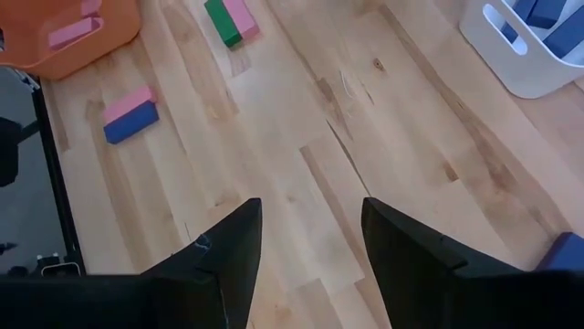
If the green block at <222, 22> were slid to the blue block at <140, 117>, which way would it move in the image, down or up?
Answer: down
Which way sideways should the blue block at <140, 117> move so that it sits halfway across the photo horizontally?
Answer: right
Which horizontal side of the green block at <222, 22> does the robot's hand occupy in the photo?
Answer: right
